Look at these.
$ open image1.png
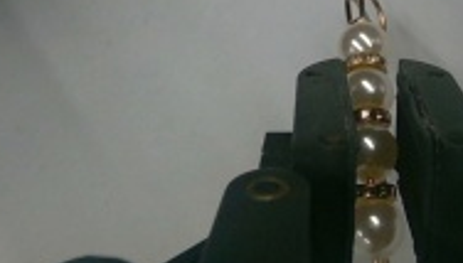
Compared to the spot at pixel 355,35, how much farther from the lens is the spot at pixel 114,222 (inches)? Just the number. 2.4
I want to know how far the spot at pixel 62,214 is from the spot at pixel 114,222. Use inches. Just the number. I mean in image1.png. 0.7
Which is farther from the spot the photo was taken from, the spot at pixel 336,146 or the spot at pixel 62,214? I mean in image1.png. spot at pixel 62,214
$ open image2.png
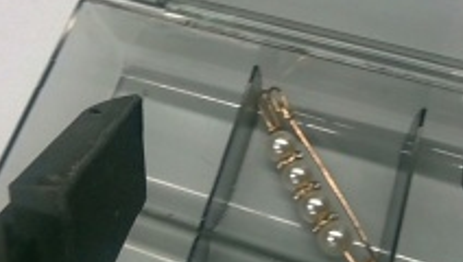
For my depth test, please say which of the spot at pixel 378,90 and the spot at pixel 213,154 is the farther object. spot at pixel 213,154
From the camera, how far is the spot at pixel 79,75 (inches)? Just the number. 6.9
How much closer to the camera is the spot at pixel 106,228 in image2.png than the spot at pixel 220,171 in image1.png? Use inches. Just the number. 2.8
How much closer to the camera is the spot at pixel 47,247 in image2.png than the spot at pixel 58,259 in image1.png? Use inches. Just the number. 3.9
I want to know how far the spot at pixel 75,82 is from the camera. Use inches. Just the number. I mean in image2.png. 6.8
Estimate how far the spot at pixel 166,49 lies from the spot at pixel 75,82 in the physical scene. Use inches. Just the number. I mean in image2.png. 1.4
